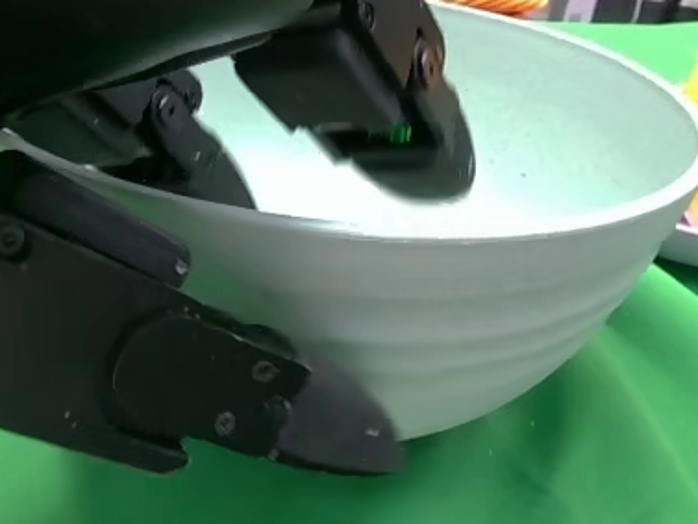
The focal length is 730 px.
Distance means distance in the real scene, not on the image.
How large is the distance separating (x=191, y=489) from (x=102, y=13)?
144 mm

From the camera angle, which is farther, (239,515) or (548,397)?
(548,397)

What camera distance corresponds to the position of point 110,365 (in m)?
0.10

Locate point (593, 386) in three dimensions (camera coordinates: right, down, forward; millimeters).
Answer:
(76, 38, 231)

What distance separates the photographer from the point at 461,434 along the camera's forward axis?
21.4 cm

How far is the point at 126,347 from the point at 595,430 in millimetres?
159

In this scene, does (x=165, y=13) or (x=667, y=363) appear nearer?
(x=165, y=13)

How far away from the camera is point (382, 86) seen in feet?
0.49

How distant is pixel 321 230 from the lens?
128 millimetres

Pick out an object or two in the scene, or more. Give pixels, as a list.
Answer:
- bowl [543,265]

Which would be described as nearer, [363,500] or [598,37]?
[363,500]

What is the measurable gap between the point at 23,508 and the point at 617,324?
197mm

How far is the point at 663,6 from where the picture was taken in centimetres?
170.6

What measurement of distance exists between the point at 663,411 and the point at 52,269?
7.72 inches

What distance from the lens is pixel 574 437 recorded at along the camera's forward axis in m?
0.21

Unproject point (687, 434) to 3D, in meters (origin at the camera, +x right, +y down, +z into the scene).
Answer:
(0.101, 0.051, 0.221)

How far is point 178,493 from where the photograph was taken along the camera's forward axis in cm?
18.9

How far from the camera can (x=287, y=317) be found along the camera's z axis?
14.2 cm
